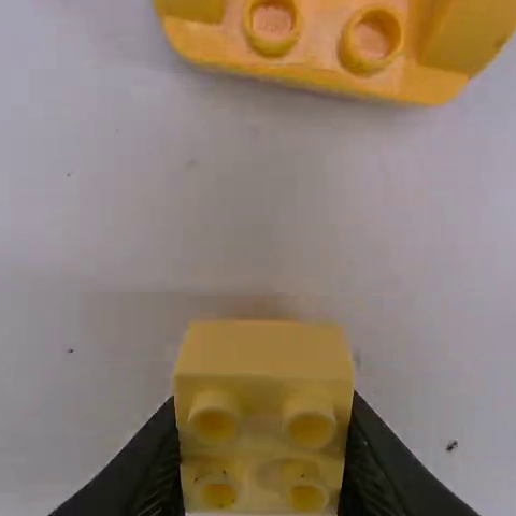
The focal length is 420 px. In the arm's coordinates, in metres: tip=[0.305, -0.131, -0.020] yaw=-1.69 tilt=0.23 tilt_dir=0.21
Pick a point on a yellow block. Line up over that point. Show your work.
Yellow block: at (262, 366)
Going straight down, the gripper lands at: (262, 414)
Offset right in the picture ≈ 0.001 m
Offset up in the picture ≈ 0.019 m
Picture right, in the arm's axes = (cos(yaw), sin(yaw)) = (cos(-1.69), sin(-1.69)) = (-0.119, -0.993)
Picture up, in the arm's axes = (-sin(yaw), cos(yaw)) = (0.993, -0.119)
Move = offset right × picture right + offset up × picture up = 0.001 × (-0.119, -0.993) + 0.019 × (0.993, -0.119) = (0.019, -0.003) m
Goal = tip + move = (0.305, -0.131) + (0.019, -0.003) = (0.324, -0.134) m
Length of the move = √(0.019² + (-0.003)²) = 0.019 m
Lined up before the move (within 0.02 m)? 0.019 < 0.02, so yes
